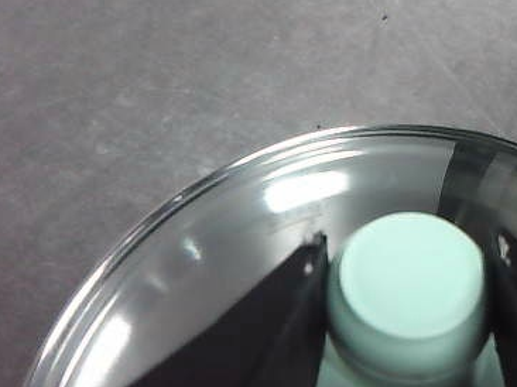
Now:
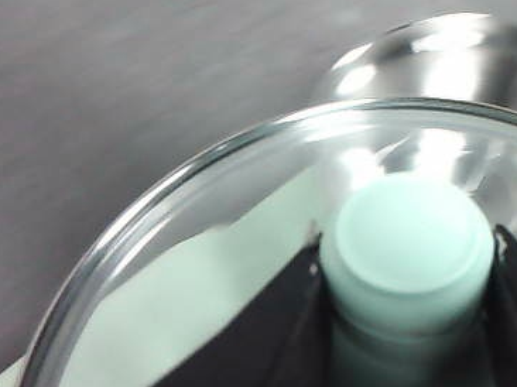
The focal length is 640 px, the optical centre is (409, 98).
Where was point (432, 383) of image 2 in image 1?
moved
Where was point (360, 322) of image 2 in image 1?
moved
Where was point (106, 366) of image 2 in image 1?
out of view
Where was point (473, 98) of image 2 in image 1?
hidden
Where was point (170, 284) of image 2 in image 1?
out of view
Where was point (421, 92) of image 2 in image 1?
hidden
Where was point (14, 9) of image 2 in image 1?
out of view
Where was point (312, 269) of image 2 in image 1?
on the gripper
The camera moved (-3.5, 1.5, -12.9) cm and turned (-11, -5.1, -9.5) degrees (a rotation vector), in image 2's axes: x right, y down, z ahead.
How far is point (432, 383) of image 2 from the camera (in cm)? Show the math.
Match in image 1: it moved, so can't triangulate
Depth ~ 10.7 cm
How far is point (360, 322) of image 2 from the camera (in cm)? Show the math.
Match in image 1: it moved, so can't triangulate
Depth ~ 10.3 cm
